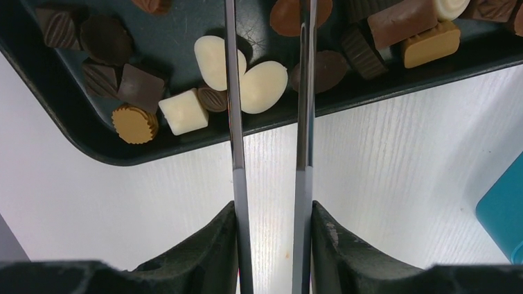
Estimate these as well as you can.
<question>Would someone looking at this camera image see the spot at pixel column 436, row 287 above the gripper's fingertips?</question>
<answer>No.</answer>
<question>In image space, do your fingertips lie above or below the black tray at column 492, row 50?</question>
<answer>Below.</answer>
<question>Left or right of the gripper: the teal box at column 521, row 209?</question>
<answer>Right.</answer>
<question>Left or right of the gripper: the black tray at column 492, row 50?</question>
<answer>Right.</answer>
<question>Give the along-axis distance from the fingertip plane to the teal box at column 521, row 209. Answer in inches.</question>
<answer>1.3 inches.</answer>
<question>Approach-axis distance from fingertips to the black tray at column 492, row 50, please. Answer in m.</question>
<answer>0.087 metres.</answer>
